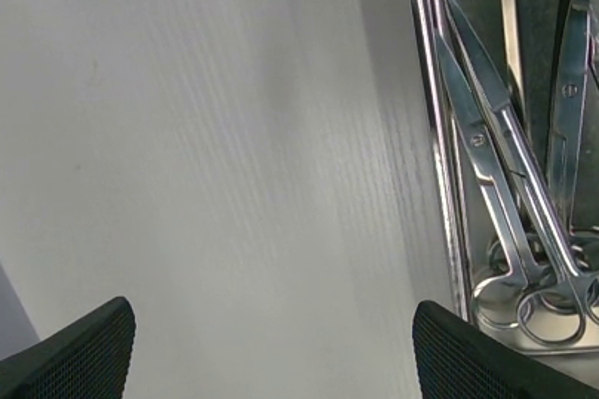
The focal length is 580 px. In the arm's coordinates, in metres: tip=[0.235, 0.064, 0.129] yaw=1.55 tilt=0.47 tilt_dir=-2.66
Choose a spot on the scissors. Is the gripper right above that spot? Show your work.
Scissors: at (568, 288)
Spot straight below the gripper: (340, 161)
Error right in the picture ≈ 0.103 m
Error up in the picture ≈ -0.045 m
Picture right, in the arm's axes = (cos(yaw), sin(yaw)) = (cos(1.55), sin(1.55)) = (0.021, 1.000)
Picture up, in the arm's axes = (-sin(yaw), cos(yaw)) = (-1.000, 0.021)
Move = error right × picture right + error up × picture up = 0.103 × (0.021, 1.000) + (-0.045) × (-1.000, 0.021) = (0.047, 0.102) m
Target = tip + move = (0.235, 0.064) + (0.047, 0.102) = (0.282, 0.166) m
Length of the move = √(0.047² + 0.102²) = 0.112 m
Lined up (within 0.02 m)? 0.112 ≥ 0.02, so no
